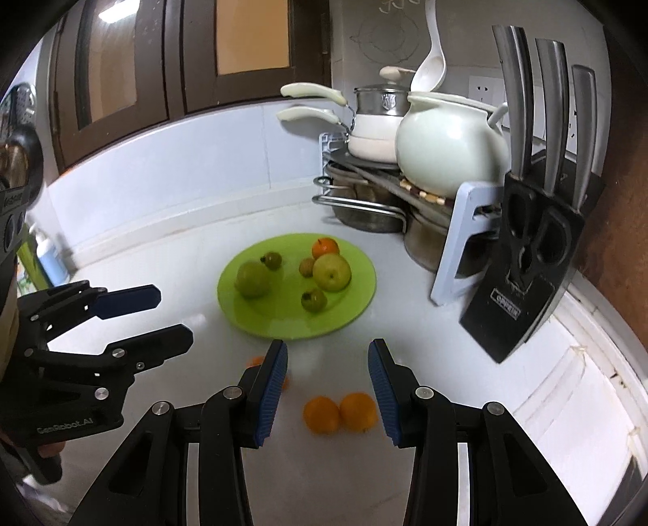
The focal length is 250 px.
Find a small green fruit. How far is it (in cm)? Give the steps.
Location: (314, 300)
Edges: (302, 305), (326, 296)
Apparent span = sqrt((326 - 302)^2 + (305 - 296)^2) = 26 px
Physical span: about 3.0 cm
Depth = focal length * physical span / apparent span = 250 * 3.0 / 26 = 28.8 cm
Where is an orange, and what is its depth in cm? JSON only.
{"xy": [320, 413], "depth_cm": 18.8}
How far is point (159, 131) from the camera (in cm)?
36.4
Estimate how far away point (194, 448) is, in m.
0.176
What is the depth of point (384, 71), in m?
0.323
